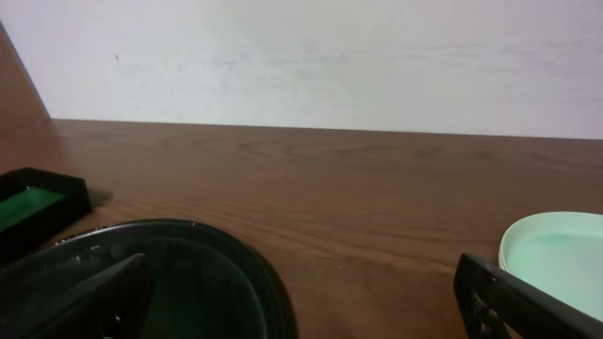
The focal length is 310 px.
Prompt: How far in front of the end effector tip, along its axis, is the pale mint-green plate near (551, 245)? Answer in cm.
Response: About 17.2 cm.

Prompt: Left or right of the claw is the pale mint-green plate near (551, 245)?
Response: Hmm, right.

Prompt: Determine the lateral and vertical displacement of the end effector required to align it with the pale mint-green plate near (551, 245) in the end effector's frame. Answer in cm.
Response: The gripper should go 25.0 cm to the right and 12.4 cm down.

